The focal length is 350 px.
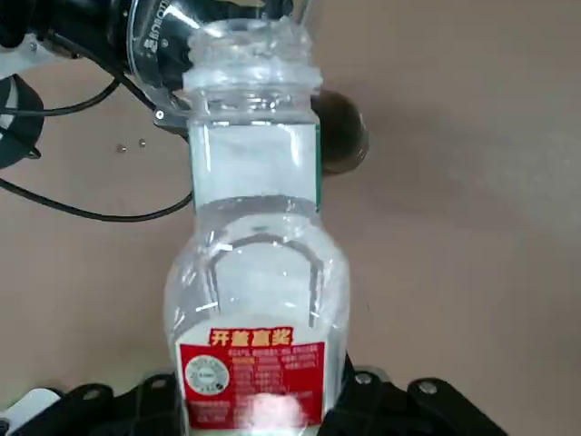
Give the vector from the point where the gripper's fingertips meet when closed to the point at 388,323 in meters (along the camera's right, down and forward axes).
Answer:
(0.155, 0.102, 0.371)

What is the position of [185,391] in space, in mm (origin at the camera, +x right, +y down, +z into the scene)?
(-29, 48, 97)

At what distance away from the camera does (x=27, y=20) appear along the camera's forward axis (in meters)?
0.197

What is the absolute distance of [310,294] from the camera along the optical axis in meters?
0.097

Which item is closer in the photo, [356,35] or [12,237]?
[356,35]

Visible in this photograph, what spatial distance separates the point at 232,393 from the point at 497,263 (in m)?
0.492

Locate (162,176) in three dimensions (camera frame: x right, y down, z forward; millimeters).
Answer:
(-227, -76, 619)

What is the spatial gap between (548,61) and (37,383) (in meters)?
1.046

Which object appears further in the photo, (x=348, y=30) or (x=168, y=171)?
(x=168, y=171)

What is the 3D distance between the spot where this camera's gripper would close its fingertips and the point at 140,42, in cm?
18.0

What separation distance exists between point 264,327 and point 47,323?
0.798 meters

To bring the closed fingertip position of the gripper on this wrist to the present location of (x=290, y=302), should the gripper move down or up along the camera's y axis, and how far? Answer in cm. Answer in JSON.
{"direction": "up", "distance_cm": 3.2}

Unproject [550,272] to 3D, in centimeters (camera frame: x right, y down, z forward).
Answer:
(34.8, 7.0, 46.8)

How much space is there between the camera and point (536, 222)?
1.542ft

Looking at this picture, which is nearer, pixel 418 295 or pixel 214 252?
pixel 214 252

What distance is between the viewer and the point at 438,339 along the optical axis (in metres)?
0.509

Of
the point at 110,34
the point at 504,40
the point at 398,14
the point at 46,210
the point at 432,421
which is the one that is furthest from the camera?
the point at 46,210

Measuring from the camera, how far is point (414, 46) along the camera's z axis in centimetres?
50.1

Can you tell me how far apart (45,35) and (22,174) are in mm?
637

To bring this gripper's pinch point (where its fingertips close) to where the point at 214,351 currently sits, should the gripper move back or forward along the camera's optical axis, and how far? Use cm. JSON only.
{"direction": "back", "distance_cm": 6.2}

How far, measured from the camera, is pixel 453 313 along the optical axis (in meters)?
0.502

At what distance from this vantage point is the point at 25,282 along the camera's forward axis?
28.02 inches

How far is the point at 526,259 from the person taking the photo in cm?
47.5

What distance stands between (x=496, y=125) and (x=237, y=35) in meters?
0.486

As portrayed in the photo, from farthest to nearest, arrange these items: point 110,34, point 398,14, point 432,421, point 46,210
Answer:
point 46,210 → point 398,14 → point 110,34 → point 432,421

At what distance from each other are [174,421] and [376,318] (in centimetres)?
48.6

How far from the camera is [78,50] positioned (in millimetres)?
213
